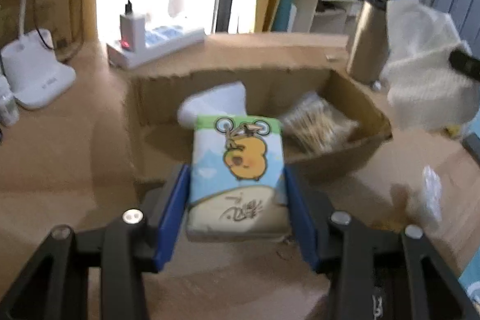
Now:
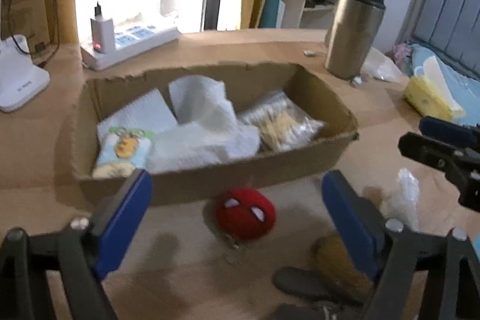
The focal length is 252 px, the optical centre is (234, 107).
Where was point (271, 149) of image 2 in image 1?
[313, 148]
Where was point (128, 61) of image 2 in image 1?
[158, 61]
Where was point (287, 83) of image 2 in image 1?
[320, 86]
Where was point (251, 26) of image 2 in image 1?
[264, 29]
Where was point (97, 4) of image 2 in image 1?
[128, 1]
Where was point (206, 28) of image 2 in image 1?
[217, 30]
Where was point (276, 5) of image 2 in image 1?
[288, 9]
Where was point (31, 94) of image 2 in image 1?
[57, 92]
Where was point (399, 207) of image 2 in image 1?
[425, 202]
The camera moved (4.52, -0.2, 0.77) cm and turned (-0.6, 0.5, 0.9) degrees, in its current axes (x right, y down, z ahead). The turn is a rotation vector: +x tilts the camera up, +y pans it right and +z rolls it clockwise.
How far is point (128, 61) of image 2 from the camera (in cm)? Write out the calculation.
Same point in image 1: (158, 61)
Lens distortion: too large to triangulate
Depth: about 39.6 cm
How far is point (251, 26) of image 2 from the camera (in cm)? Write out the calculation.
Same point in image 1: (264, 29)
Lens distortion: small
With the camera's turn undone = (264, 29) rotated by (0.6, -0.5, -0.9) degrees = (261, 26)
Shift in x = 261 - 251 = 10 px
Pixels from centre = 261 - 234 = 27 px
Depth = (focal length * move right - pixels from centre * move ahead) / shift = (252 * 4.52 - 27 * 0.77) / 10 = (1139.04 - 20.79) / 10 = 1118.25 / 10 = 111.8 cm
